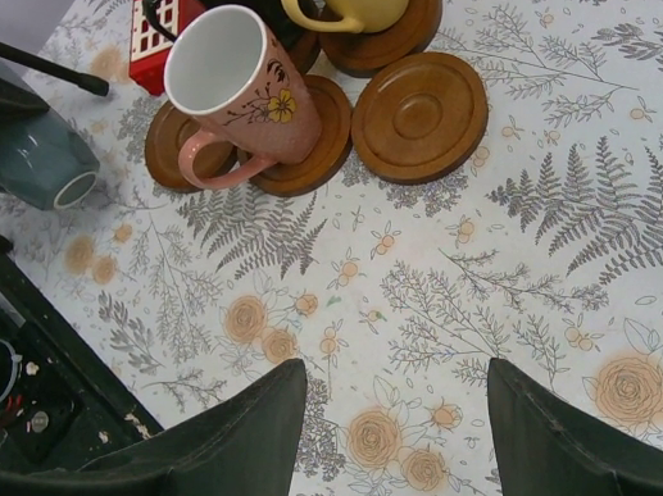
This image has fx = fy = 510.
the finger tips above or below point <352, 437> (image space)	Above.
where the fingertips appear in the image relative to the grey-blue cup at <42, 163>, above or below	Below.
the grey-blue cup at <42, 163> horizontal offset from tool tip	Left by 29.6 centimetres.
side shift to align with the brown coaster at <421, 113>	Right by 1.6 centimetres.
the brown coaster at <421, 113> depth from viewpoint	39.2 centimetres.
